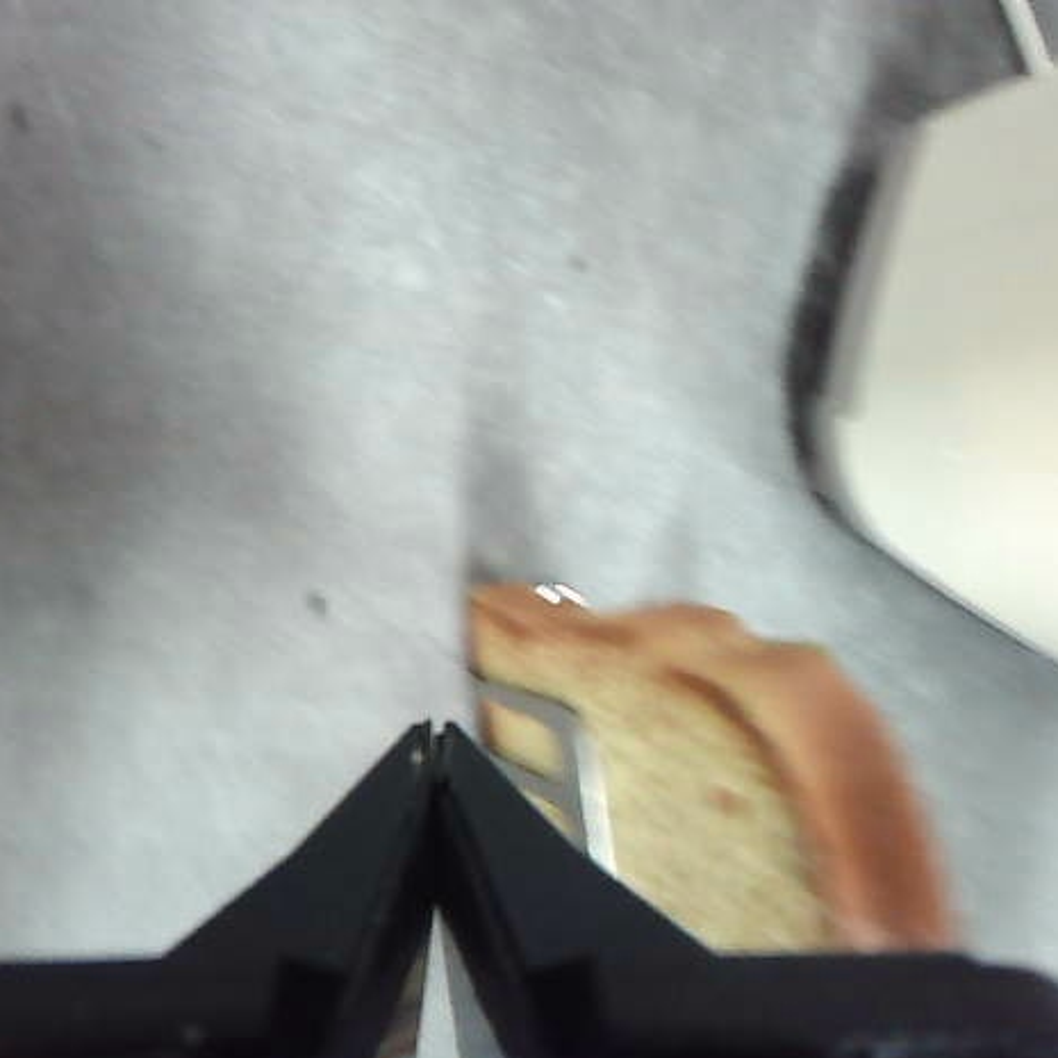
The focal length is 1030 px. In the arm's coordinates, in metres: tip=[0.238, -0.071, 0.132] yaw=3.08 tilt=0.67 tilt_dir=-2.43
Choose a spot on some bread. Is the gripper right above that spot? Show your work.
Bread: at (763, 806)
Spot straight below the gripper: (169, 727)
Error right in the image ≈ 0.056 m
Error up in the image ≈ -0.007 m
Image right, in the arm's axes = (cos(yaw), sin(yaw)) = (cos(3.08), sin(3.08)) = (-0.998, 0.062)
Image up, in the arm's axes = (-sin(yaw), cos(yaw)) = (-0.062, -0.998)
Move = error right × image right + error up × image up = 0.056 × (-0.998, 0.062) + (-0.007) × (-0.062, -0.998) = (-0.055, 0.010) m
Goal = tip + move = (0.238, -0.071) + (-0.055, 0.010) = (0.183, -0.061) m
Length of the move = √((-0.055)² + 0.010²) = 0.056 m
Lined up (within 0.02 m)? 0.056 ≥ 0.02, so no
